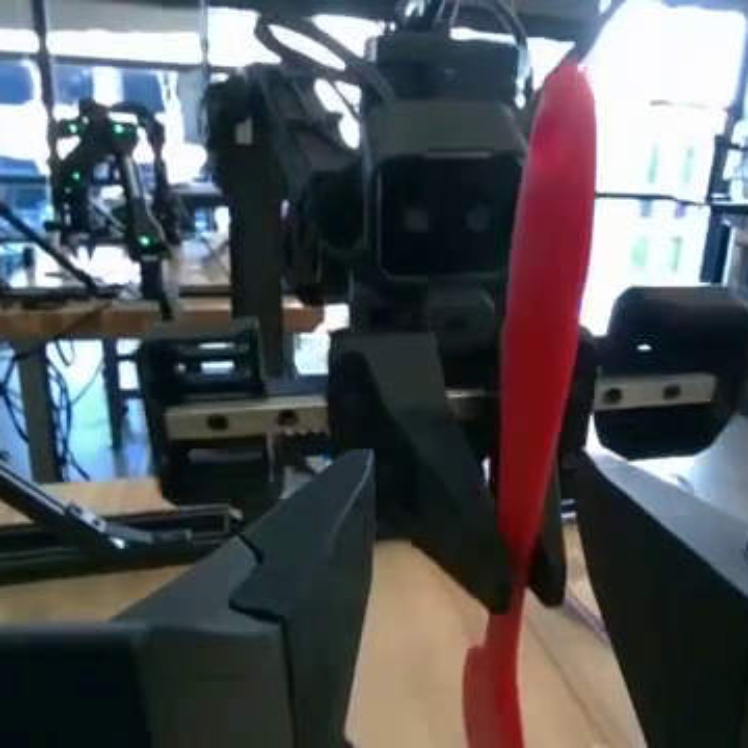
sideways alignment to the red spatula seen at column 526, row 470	0.01 m right
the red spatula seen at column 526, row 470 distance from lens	0.14 m
